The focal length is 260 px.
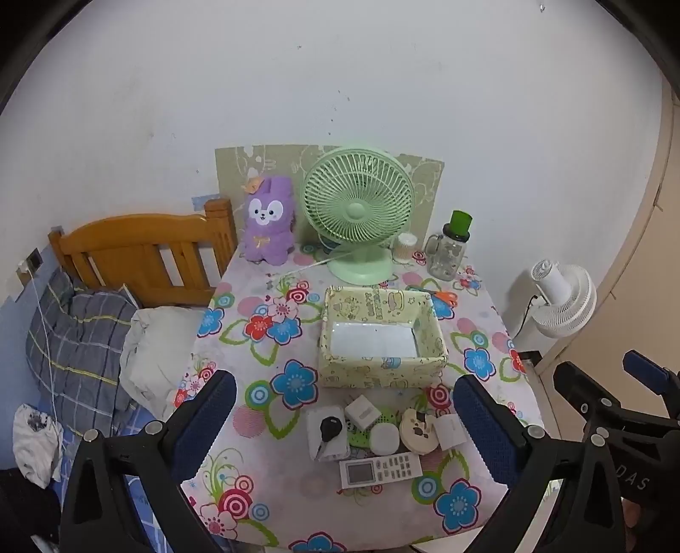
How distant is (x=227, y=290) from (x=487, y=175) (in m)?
0.758

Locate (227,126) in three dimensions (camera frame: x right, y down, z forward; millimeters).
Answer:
(-287, -422, 496)

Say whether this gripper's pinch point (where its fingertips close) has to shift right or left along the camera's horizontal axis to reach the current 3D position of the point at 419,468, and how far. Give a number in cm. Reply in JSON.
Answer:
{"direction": "right", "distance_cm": 11.3}

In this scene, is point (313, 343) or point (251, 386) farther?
point (313, 343)

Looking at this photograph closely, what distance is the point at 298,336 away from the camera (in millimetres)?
505

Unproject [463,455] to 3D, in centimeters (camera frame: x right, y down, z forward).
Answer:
(20.1, 26.3, 34.5)

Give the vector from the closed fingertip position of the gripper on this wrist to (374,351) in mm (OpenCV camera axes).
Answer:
(59, 67, 353)

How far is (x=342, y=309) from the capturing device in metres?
0.499

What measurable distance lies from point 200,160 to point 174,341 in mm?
468

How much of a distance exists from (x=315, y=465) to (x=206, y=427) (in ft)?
1.056

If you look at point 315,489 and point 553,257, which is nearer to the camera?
point 315,489

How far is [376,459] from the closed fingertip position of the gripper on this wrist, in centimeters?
28.7

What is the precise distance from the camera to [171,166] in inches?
21.28

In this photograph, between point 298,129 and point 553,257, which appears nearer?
point 298,129

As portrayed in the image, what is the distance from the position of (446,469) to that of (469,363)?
0.752 feet

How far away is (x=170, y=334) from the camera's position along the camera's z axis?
1.741ft

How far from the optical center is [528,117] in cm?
45.5

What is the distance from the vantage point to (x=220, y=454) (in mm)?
320

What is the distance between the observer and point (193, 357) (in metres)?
0.440

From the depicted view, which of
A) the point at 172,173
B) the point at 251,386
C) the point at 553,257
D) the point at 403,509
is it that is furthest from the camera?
the point at 553,257

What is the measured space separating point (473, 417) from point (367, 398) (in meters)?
0.353

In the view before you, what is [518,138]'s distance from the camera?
508mm

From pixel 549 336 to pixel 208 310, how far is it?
3.459 feet

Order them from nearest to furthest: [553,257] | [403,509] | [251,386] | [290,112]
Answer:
[403,509] → [251,386] → [290,112] → [553,257]

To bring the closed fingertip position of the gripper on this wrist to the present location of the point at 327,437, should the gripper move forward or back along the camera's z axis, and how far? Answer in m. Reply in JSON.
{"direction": "forward", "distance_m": 0.203}

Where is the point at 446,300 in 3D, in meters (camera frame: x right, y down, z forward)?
(0.255, 0.008, 0.613)

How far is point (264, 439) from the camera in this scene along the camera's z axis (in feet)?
1.156
